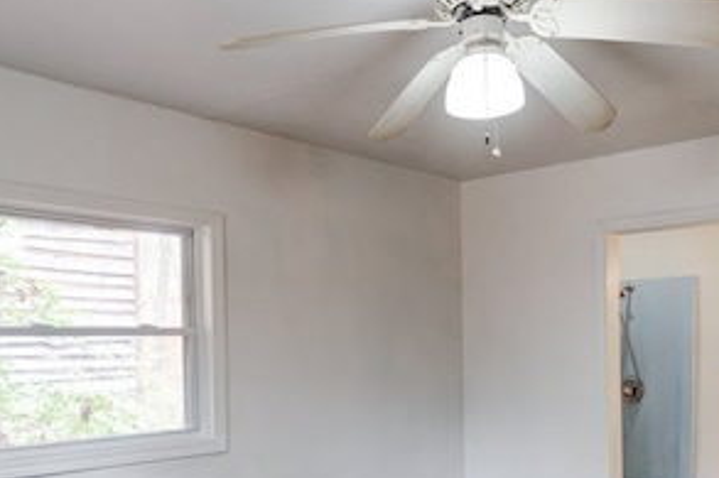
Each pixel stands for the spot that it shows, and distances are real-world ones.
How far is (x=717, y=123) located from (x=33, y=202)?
9.37 ft

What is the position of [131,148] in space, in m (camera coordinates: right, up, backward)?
(-0.92, 0.35, -3.17)

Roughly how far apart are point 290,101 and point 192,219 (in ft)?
2.25

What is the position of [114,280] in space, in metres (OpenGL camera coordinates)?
(-1.02, -0.19, -3.16)

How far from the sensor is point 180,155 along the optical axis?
3.31 meters

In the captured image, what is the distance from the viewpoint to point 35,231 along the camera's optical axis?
2976mm

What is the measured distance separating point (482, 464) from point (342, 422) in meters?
1.04

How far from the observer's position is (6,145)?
2860mm

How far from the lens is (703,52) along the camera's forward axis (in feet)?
7.99

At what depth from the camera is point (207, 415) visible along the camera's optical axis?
10.7 ft

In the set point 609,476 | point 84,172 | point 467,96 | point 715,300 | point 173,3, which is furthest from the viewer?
point 715,300

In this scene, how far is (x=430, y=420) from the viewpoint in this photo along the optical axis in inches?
164

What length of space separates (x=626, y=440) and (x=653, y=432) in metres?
0.24

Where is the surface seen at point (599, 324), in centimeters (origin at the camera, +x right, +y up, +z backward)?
(129, -46, -375)

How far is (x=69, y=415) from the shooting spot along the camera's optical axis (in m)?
2.95

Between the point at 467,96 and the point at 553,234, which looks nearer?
the point at 467,96

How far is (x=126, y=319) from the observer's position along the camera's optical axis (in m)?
3.15

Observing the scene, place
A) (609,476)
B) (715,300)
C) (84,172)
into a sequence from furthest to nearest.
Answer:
1. (715,300)
2. (609,476)
3. (84,172)

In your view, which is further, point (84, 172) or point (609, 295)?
point (609, 295)

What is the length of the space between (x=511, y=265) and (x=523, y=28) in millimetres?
2160

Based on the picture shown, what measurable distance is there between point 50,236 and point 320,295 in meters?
1.29

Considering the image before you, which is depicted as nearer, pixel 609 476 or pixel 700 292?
pixel 609 476

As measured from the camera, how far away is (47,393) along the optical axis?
2.91 meters
